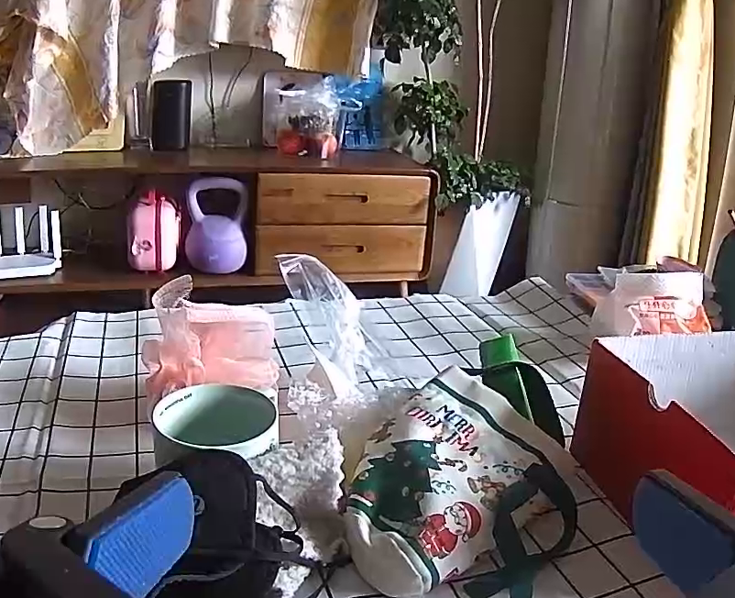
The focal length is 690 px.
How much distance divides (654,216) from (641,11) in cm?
61.1

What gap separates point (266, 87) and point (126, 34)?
0.458 m

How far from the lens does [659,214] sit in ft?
5.918

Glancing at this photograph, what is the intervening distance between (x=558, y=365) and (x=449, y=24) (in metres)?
1.435

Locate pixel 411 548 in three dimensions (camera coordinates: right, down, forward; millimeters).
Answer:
(22, 133, 352)

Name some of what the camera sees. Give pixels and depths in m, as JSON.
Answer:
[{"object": "black mask", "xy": [230, 538], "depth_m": 0.341}, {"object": "mug", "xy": [213, 424], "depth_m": 0.477}]

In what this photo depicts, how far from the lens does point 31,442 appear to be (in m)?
0.505

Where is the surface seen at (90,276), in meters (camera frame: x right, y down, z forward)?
(-0.762, -0.063, 1.779)

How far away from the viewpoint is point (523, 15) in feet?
6.417

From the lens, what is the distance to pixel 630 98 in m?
1.852

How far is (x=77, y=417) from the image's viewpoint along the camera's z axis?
54.8cm

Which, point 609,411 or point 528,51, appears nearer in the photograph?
point 609,411

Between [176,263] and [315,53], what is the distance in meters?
0.722

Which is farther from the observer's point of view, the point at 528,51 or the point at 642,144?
the point at 528,51

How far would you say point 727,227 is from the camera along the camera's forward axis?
1819 mm

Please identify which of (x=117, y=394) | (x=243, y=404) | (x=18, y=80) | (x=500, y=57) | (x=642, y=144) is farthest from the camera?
(x=500, y=57)

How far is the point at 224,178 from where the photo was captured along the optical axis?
1811 mm

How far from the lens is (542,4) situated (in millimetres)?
1950
